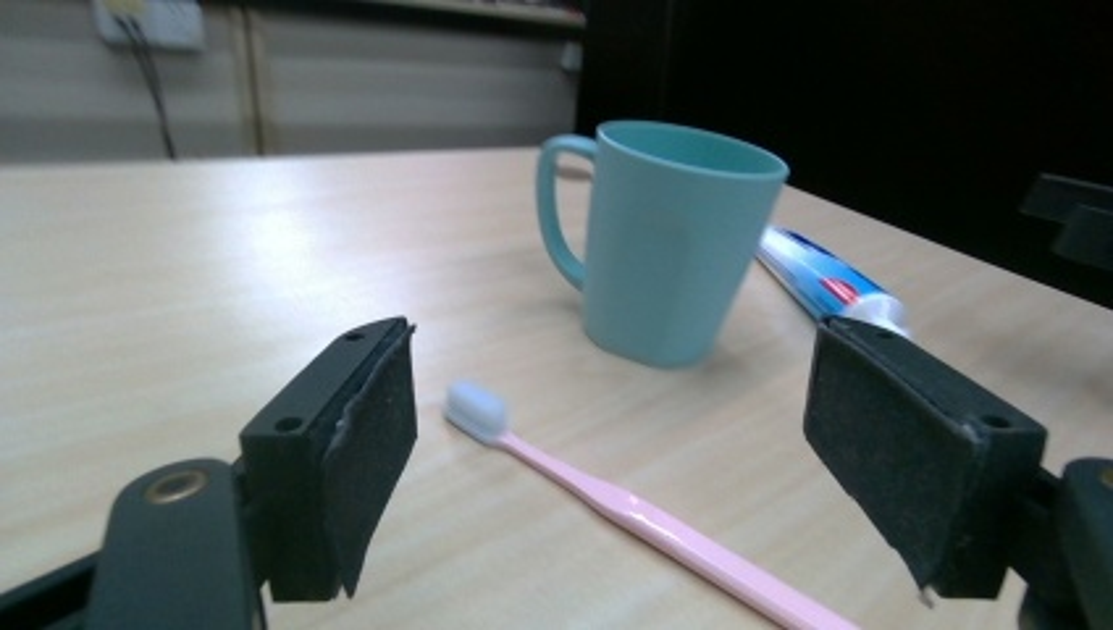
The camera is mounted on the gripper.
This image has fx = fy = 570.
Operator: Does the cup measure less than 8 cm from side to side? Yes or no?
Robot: no
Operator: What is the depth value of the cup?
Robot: 22.7 cm
